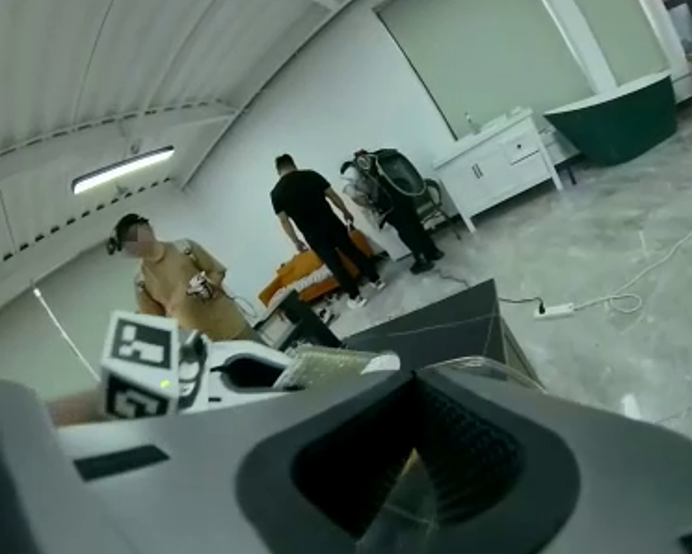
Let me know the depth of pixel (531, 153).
1.90 m

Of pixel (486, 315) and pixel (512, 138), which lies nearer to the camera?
pixel (486, 315)

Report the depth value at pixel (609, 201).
1.37 m

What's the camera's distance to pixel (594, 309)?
0.99 m

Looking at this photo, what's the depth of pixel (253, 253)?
4.70 m

